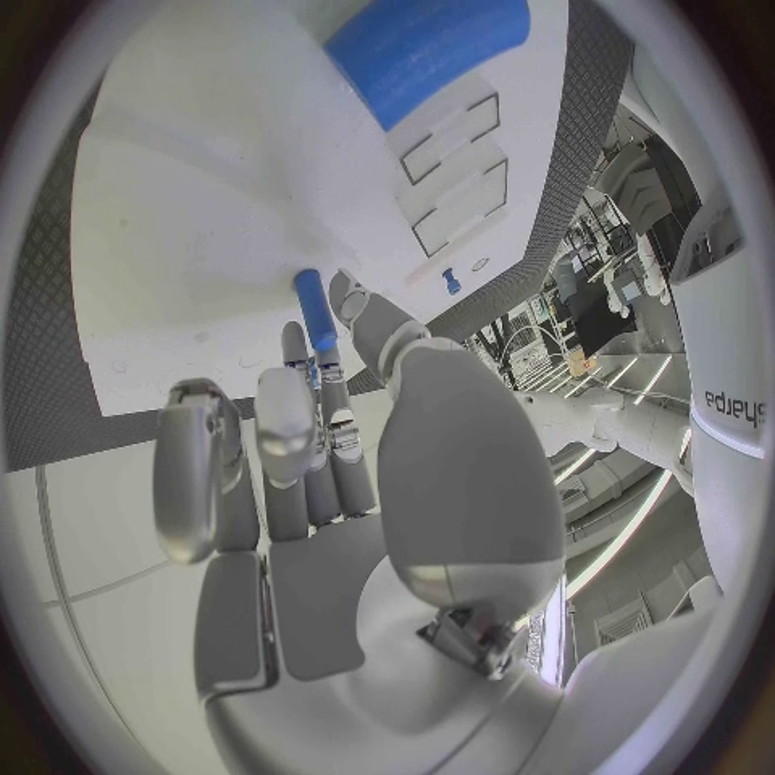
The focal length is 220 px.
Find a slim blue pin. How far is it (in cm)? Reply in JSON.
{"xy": [317, 312], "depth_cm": 11.7}
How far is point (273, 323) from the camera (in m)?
0.162
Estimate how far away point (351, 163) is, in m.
0.083
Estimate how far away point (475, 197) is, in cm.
11.0
